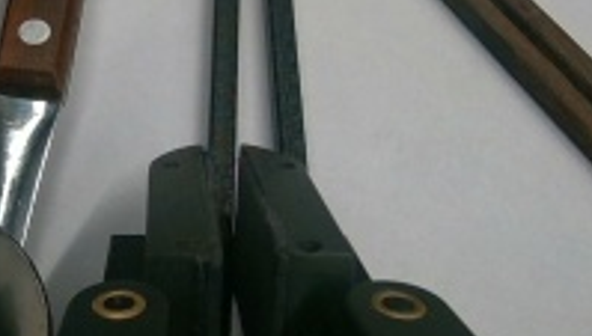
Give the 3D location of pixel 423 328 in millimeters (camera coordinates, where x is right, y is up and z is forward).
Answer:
(12, -16, 69)

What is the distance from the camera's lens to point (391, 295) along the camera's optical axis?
0.073 metres

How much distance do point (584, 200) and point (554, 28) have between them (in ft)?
0.128

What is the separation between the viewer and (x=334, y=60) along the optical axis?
14.0 cm

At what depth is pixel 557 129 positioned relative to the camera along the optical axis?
5.77 inches

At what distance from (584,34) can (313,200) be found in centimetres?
10.5

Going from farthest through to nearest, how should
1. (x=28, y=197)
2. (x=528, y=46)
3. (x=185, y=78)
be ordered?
(x=528, y=46)
(x=185, y=78)
(x=28, y=197)

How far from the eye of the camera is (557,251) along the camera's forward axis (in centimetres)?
13.2

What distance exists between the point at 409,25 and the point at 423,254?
0.054m

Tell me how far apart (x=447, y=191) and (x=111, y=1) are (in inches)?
3.06

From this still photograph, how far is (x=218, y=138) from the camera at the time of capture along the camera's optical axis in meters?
0.114

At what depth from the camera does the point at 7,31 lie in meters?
0.109

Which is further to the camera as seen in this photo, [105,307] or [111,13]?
[111,13]

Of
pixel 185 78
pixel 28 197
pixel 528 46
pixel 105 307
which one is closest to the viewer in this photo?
pixel 105 307

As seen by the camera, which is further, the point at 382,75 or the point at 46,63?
the point at 382,75

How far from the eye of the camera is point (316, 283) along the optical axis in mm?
76

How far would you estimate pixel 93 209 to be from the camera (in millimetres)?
109

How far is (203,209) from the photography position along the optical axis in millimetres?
83

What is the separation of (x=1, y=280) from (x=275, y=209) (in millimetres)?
35

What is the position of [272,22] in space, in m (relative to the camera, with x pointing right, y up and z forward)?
(-0.006, 0.031, 0.138)

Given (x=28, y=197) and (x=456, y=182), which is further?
(x=456, y=182)

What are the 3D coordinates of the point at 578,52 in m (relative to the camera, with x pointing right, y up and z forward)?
(0.058, 0.025, 0.151)
